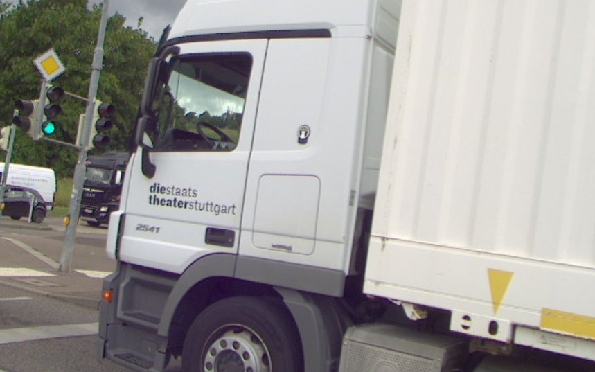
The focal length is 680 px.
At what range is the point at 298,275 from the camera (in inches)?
177

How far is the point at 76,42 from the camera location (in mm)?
55358

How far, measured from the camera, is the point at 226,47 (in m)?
5.01

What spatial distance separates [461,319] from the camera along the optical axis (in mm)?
4203

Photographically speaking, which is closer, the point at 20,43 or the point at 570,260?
the point at 570,260

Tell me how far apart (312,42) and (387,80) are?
2.05 ft

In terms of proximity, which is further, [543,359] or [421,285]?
[421,285]

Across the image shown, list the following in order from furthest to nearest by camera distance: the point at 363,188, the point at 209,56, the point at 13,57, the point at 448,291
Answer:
the point at 13,57
the point at 209,56
the point at 363,188
the point at 448,291

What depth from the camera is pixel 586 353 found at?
12.2 feet

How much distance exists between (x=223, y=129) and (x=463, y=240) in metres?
2.11

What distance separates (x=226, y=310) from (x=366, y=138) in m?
1.80

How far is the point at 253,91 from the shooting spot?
6550 millimetres

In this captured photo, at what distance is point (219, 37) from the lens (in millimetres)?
5033

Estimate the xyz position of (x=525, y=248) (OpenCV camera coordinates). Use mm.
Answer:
(1256, 335, 3848)

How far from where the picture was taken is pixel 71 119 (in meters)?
54.3

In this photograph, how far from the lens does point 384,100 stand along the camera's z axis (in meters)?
4.39

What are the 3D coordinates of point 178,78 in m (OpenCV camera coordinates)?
(-0.84, -0.73, 4.82)

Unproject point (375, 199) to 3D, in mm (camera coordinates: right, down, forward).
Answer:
(490, 82, 4340)

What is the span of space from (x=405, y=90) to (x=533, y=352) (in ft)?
5.75

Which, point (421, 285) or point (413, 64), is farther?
point (413, 64)

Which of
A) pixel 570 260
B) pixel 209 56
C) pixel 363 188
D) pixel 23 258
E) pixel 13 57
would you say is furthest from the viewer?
pixel 13 57

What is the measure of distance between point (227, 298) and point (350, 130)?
1.68 m

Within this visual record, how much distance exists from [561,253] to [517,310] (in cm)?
38
